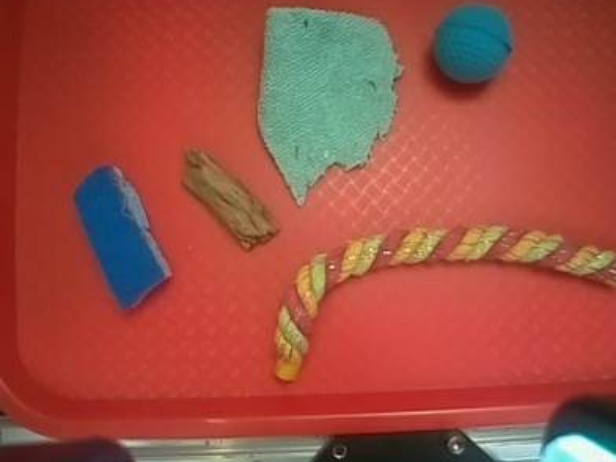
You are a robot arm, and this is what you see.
teal cloth position in the image: column 326, row 99
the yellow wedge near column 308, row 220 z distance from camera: Not found.
the spot at pixel column 509, row 109 depth from viewpoint: 28.0 centimeters.
straight-line distance the spot at pixel column 91, row 337 to the wood chip near column 228, row 200: 10.4 centimeters.
red tray position in the image: column 552, row 338
